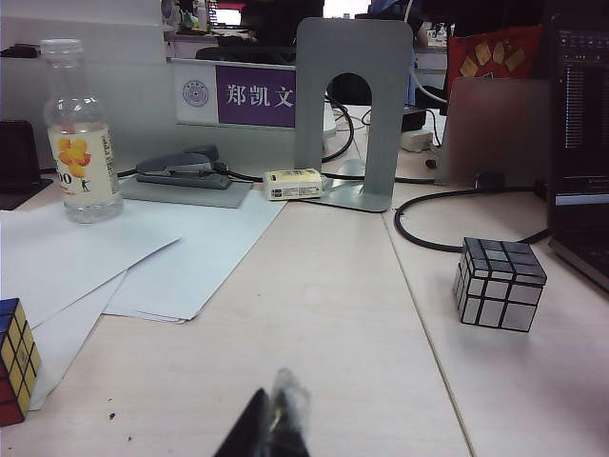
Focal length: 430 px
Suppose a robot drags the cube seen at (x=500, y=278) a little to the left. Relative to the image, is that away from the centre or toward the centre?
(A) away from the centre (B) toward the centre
B
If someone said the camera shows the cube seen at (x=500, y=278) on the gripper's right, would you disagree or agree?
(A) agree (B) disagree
A
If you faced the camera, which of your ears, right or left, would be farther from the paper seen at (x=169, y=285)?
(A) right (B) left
B
